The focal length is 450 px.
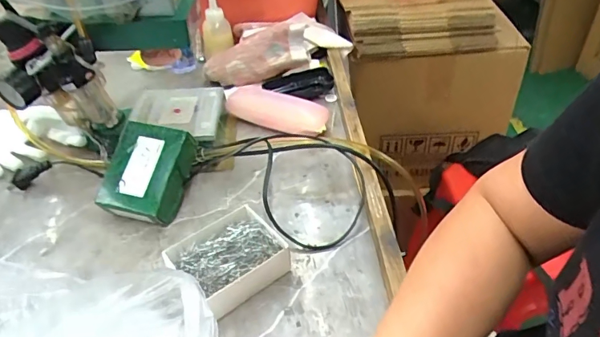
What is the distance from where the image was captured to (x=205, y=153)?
0.562 m

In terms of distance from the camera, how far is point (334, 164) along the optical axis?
0.594 metres

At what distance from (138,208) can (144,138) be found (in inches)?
3.26

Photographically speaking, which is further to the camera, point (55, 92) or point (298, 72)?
point (298, 72)

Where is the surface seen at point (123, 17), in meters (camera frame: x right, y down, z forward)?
(-0.179, -0.153, 0.460)

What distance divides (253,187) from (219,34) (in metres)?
0.325

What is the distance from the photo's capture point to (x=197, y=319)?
38.3 cm

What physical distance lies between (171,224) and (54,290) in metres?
0.134

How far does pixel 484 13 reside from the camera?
2.533 ft

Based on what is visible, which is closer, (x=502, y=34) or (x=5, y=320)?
(x=5, y=320)

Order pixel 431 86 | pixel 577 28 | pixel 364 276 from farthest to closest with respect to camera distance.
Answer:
pixel 577 28 > pixel 431 86 > pixel 364 276

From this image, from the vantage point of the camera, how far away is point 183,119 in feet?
1.975

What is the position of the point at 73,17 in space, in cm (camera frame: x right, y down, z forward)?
(-22.7, -15.1, 45.4)

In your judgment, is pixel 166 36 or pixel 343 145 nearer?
pixel 166 36

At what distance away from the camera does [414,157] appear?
3.108 feet

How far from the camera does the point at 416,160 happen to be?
0.951 m

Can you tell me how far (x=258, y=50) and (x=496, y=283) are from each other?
49.9 centimetres

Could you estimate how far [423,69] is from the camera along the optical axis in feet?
2.642

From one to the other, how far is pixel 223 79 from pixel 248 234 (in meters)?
0.352

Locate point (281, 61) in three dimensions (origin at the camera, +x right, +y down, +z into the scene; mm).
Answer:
(-29, -166, 704)

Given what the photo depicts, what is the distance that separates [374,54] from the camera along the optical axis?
0.778m

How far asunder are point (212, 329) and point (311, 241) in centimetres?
15.4

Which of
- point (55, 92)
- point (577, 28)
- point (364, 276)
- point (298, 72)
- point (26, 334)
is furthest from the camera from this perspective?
point (577, 28)
